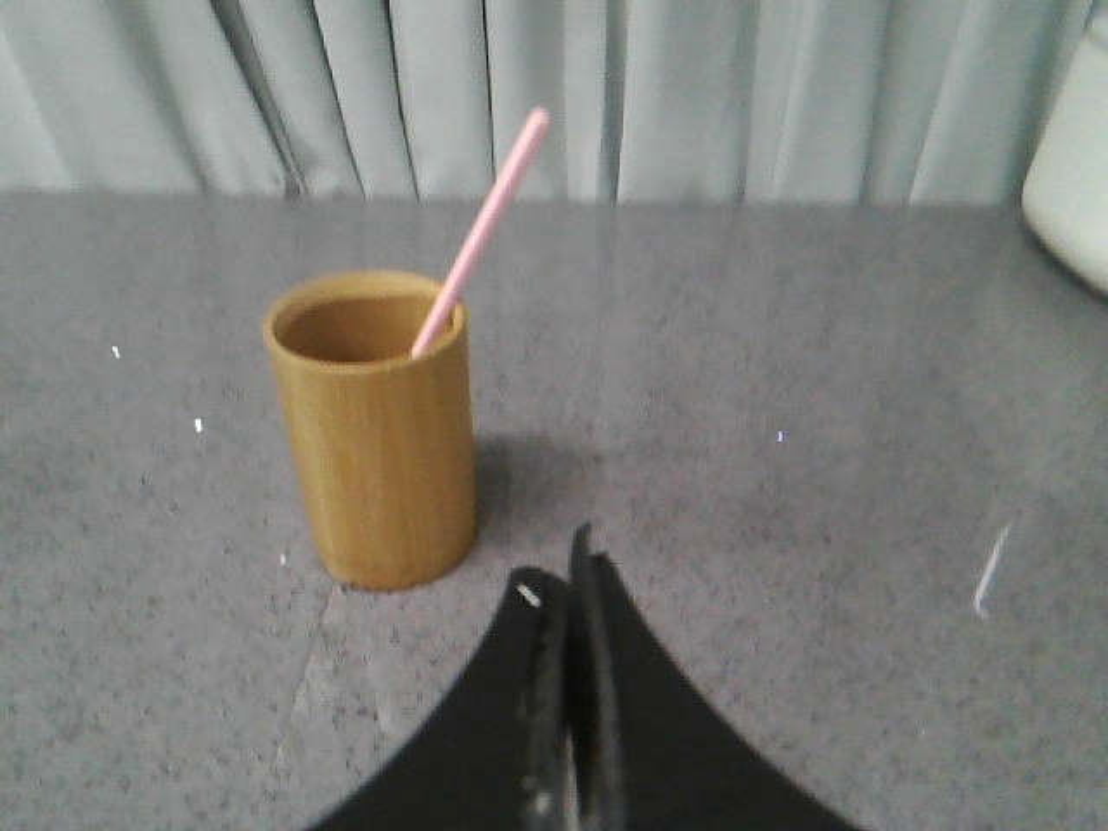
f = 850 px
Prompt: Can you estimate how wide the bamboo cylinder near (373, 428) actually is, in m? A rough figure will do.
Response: roughly 0.08 metres

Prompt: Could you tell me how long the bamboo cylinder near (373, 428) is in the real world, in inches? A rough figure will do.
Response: roughly 6 inches

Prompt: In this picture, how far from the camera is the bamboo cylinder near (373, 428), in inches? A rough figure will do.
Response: roughly 13 inches

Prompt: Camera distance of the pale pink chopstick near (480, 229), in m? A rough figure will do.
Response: roughly 0.34 metres

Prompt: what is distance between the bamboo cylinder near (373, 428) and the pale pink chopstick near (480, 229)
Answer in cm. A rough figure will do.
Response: roughly 9 centimetres

